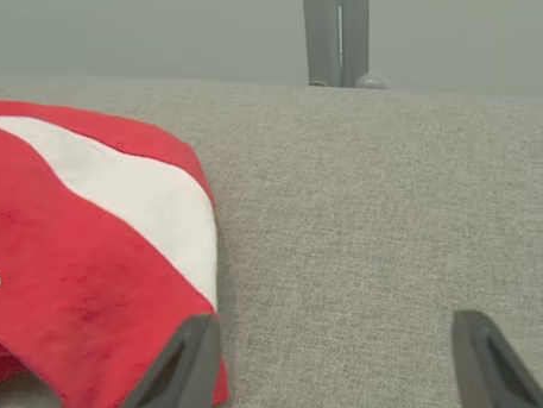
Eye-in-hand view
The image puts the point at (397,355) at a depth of 0.18m.
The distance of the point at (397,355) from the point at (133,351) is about 0.08m.
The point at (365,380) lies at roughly 0.18m from the camera.
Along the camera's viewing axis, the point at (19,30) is 0.75m out.
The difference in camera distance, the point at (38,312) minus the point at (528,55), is -0.43m.
